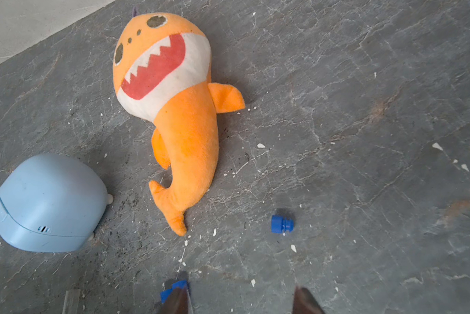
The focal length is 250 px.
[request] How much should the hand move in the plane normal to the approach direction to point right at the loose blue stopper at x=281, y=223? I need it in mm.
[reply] 35 to the right, 68 down
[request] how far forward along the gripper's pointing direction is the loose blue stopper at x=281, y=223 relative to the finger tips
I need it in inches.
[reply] 4.7
